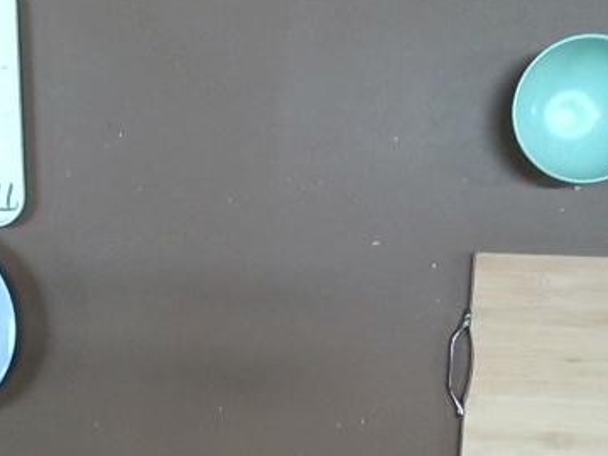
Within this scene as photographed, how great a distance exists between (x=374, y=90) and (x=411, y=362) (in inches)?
11.20

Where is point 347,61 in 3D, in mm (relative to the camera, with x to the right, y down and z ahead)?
(43, -167, 673)

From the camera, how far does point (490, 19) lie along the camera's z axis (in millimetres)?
659

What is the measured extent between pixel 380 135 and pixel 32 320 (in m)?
0.431

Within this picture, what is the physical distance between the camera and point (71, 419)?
2.375 ft

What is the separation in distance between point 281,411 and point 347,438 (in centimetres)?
7.7

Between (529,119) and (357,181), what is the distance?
17.7cm

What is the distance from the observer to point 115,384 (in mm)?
716

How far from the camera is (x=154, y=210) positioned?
0.699 meters

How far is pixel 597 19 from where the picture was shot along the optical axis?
65.1 centimetres

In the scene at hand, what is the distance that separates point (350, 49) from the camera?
2.206 feet

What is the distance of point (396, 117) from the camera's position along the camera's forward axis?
0.673 meters

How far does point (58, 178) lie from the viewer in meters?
0.707

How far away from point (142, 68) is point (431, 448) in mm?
506

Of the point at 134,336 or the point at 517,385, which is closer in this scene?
the point at 517,385

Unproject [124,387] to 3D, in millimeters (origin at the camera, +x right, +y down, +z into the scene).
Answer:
(-201, 178, 716)

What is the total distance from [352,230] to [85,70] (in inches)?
12.89

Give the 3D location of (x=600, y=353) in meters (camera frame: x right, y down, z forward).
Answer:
(0.301, 0.128, 0.657)

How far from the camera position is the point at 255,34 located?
0.679 meters
